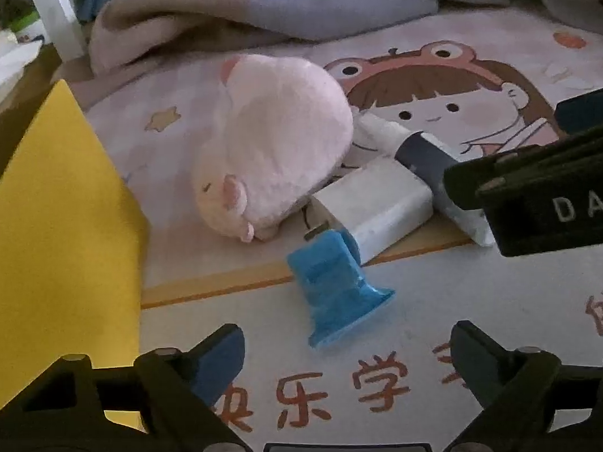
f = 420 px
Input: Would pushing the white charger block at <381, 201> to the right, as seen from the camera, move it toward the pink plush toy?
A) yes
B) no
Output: B
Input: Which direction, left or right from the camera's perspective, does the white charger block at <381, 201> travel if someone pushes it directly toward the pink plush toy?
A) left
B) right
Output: A
